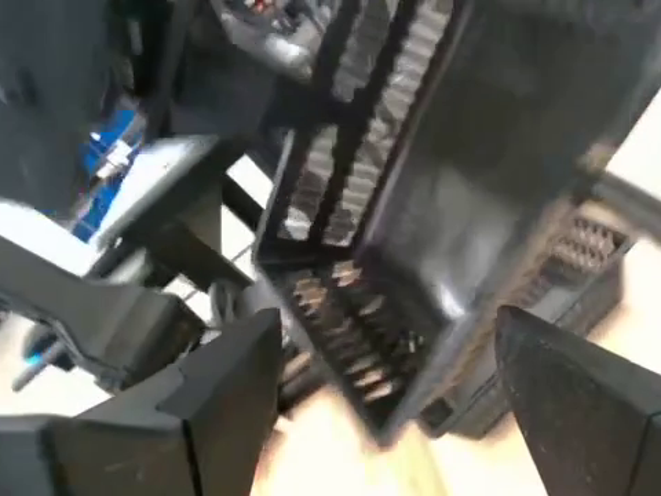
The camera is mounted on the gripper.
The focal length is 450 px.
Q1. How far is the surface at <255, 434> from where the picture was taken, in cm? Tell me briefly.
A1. The z-distance from the camera to the surface at <255, 434> is 8.5 cm.

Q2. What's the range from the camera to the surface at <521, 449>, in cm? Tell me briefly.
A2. The range from the camera to the surface at <521, 449> is 25.2 cm.

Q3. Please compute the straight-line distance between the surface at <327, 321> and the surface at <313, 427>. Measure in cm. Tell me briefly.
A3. Taking depth into account, the surface at <327, 321> and the surface at <313, 427> are 21.2 cm apart.

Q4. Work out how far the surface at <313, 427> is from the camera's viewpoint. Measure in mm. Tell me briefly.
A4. The surface at <313, 427> has a depth from the camera of 371 mm.

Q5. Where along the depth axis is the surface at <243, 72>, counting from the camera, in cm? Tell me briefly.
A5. The surface at <243, 72> is at a depth of 16.2 cm.

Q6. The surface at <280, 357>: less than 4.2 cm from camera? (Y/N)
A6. N

